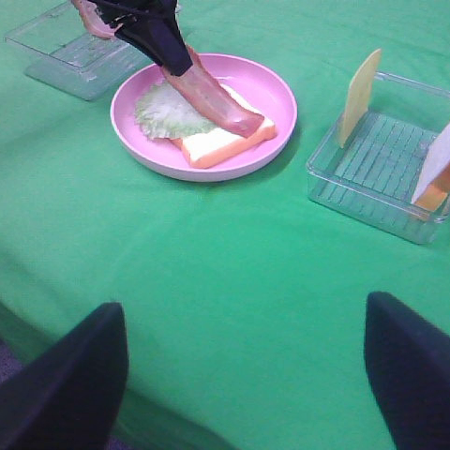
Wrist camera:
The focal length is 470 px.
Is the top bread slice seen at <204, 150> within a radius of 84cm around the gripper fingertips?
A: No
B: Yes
B: Yes
